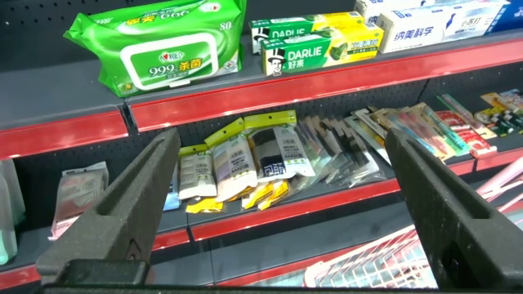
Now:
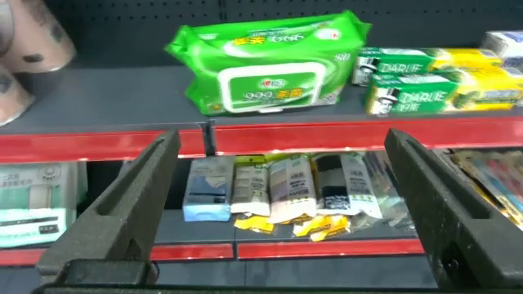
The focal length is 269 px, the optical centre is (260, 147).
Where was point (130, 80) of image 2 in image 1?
[44, 79]
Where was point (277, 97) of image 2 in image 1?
[180, 69]
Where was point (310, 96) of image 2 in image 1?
[210, 65]
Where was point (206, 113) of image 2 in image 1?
[121, 96]
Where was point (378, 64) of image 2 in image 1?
[269, 32]
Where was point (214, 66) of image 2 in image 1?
[112, 46]
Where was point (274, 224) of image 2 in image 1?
[223, 203]
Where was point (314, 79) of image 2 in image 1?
[208, 48]
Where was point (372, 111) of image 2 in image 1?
[267, 72]
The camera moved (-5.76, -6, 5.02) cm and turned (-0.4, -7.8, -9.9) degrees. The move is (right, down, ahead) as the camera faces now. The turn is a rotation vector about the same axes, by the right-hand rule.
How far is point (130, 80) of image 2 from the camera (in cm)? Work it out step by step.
Same point in image 1: (44, 79)
Lens distortion: small
With the camera's turn undone = (44, 79) rotated by (0.4, 7.8, 9.9) degrees = (111, 53)
Disparity in y = 53 - 80 = -27 px
Pixels from centre = 53 - 147 = -94 px
Depth = (focal length · move down - pixels from centre · move ahead) / disparity = (269 · (-6) - (-94) · 5.02) / (-27) = (-1614 - (-471.88)) / (-27) = -1142.12 / (-27) = 42.3 cm
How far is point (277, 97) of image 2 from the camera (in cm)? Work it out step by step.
Same point in image 1: (180, 69)
Lens distortion: small
With the camera's turn undone = (180, 69) rotated by (0.4, 7.8, 9.9) degrees = (232, 60)
Disparity in x = 232 - 277 = -45 px
Pixels from centre = 232 - 260 = -28 px
Depth = (focal length · move right - pixels from centre · move ahead) / disparity = (269 · (-5.76) - (-28) · 5.02) / (-45) = (-1549.44 - (-140.56)) / (-45) = -1408.88 / (-45) = 31.3 cm
